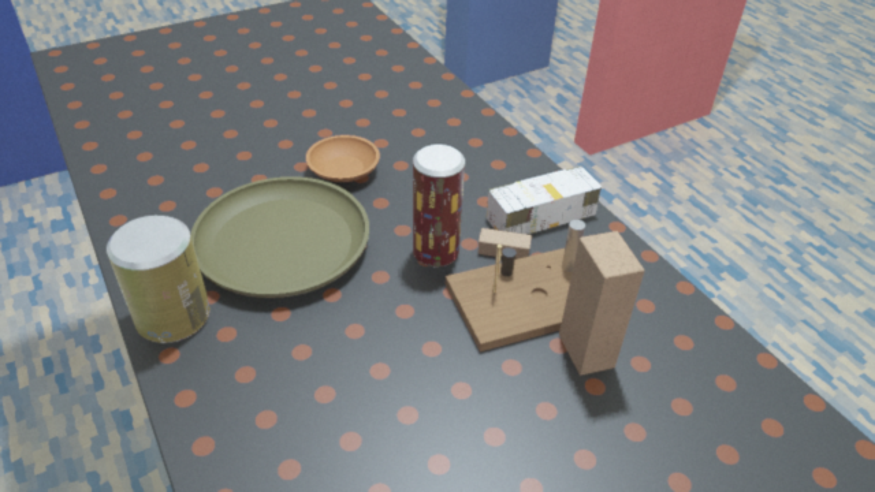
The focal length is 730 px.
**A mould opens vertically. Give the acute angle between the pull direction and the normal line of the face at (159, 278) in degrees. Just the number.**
90

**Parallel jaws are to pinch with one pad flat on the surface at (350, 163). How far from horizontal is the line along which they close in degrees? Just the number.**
88

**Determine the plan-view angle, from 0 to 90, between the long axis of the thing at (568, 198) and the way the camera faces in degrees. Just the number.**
65

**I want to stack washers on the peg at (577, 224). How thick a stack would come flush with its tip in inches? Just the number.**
2.4

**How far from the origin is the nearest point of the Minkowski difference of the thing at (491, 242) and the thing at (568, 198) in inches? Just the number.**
0.2

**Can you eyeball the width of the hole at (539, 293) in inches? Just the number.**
0.7

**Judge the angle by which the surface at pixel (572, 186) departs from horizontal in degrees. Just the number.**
1

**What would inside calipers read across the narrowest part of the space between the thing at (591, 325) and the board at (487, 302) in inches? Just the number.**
0.2

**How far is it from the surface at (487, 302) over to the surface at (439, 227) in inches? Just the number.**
3.7

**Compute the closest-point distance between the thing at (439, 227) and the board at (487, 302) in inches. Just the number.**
0.9

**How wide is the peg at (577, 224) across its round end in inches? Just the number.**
0.6

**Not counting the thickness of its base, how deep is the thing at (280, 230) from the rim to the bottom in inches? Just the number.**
0.7

